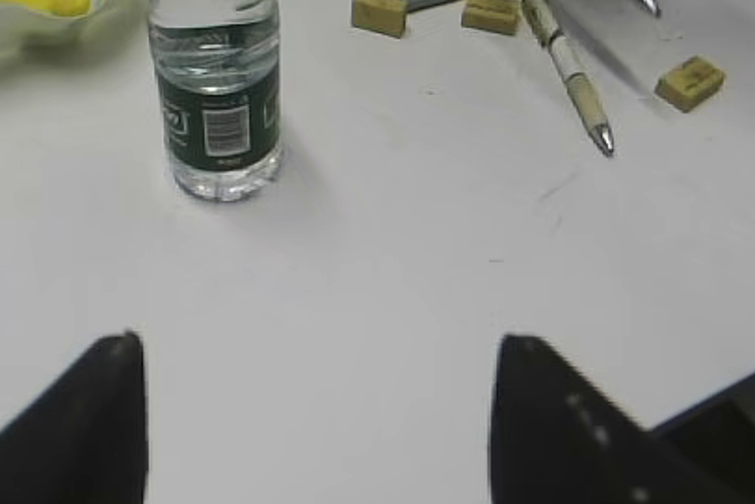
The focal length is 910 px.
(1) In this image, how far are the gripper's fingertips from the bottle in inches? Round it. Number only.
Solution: 11
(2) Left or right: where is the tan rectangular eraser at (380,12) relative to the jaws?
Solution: right
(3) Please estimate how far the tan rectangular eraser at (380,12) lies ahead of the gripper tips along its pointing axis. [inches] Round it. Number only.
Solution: 17
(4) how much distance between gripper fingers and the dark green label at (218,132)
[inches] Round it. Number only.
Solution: 12
